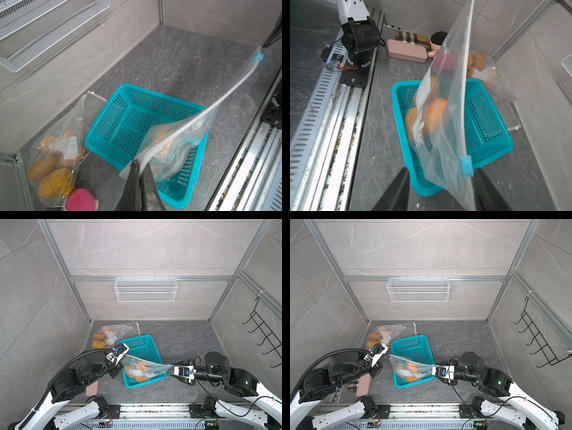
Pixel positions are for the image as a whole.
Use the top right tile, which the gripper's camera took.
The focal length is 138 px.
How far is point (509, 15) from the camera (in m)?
0.74
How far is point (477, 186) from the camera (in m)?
0.08
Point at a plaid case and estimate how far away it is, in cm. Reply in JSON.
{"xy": [412, 37], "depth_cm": 60.4}
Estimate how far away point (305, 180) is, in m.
0.28
